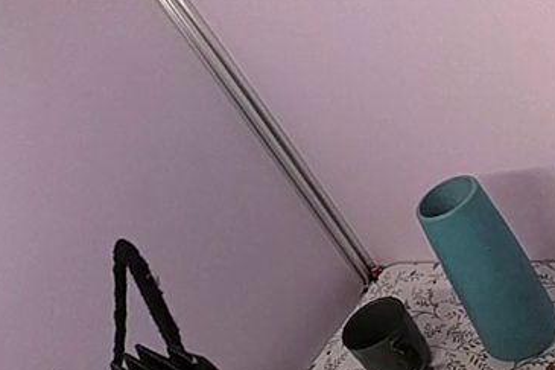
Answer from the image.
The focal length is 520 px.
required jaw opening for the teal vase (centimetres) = 8.4
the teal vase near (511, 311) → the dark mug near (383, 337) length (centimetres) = 18.8
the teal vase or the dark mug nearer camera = teal vase
